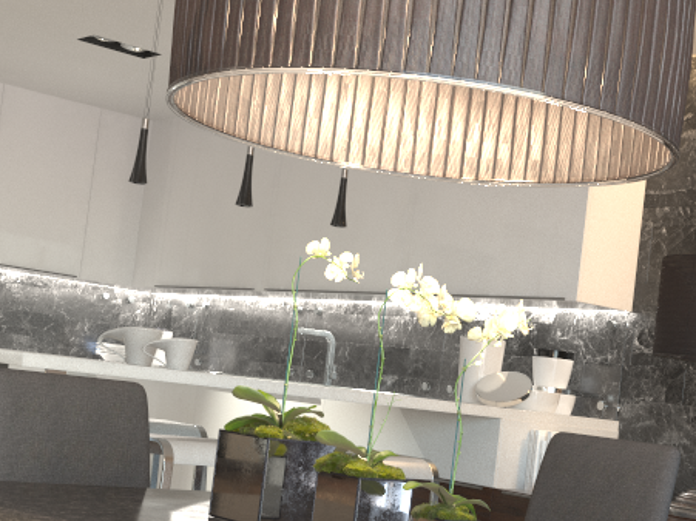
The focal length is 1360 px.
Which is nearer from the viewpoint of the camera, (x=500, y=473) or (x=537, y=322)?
(x=500, y=473)

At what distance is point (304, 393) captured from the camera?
4666mm

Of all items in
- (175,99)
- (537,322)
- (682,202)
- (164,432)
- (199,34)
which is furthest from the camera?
(537,322)

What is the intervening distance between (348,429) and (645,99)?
4.23 m

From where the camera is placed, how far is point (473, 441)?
17.5 ft

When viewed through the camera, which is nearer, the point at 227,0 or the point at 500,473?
the point at 227,0

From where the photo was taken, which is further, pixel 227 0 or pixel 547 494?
pixel 547 494

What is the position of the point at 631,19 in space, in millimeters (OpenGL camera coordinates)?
(387, 328, -1849)

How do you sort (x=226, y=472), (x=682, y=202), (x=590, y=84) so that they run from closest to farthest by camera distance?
1. (x=590, y=84)
2. (x=226, y=472)
3. (x=682, y=202)

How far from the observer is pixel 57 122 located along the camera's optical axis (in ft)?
26.6

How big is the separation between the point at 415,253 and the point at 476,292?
1.54 feet

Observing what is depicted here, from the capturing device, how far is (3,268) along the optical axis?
26.7ft

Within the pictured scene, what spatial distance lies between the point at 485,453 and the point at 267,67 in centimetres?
366

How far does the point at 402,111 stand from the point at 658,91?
0.37m

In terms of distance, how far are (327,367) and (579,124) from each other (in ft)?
16.7

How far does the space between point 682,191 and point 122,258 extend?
3.92 metres

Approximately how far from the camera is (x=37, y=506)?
7.19ft

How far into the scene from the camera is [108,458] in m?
2.96

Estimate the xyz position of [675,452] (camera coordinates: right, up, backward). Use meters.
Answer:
(0.69, -0.40, -2.80)

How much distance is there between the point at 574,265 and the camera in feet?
18.2

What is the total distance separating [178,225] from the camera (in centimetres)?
807

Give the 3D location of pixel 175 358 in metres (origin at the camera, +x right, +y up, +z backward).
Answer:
(-0.57, -0.33, -4.54)

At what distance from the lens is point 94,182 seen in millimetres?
8249
